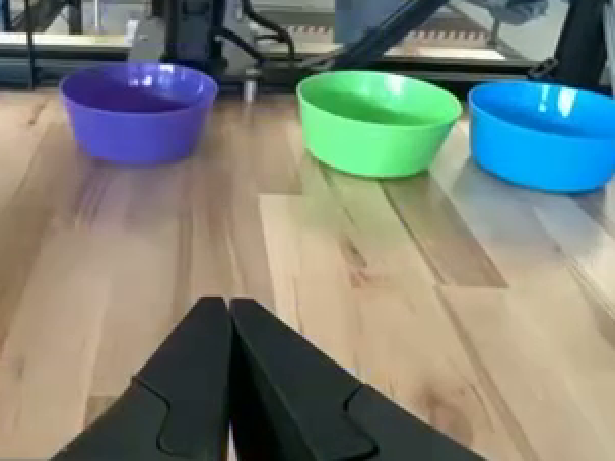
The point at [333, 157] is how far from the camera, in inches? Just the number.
19
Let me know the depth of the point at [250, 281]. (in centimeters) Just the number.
36
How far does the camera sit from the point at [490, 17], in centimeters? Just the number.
334
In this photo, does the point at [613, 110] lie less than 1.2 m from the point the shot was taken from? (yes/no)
yes
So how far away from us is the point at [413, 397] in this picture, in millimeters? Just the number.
305
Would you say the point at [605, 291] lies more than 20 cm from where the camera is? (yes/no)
yes
